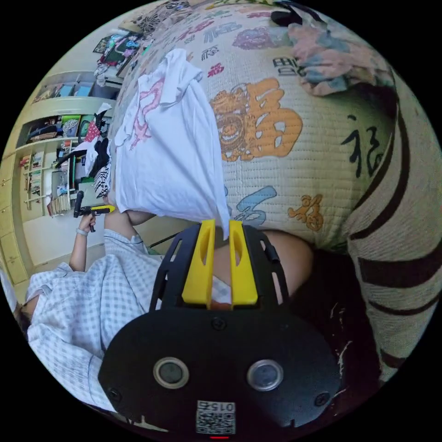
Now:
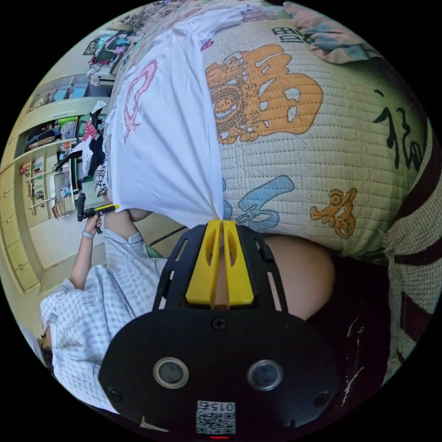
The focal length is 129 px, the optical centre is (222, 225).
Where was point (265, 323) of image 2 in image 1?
on the gripper
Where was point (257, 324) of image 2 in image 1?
on the gripper
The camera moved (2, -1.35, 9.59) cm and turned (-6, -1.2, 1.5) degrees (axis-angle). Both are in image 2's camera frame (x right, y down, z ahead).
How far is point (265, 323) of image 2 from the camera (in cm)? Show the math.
In image 1: it moves with the camera, so can't triangulate
Depth by eye ≈ 4.3 cm
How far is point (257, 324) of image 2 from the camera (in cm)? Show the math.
In image 1: it moves with the camera, so can't triangulate
Depth by eye ≈ 4.4 cm
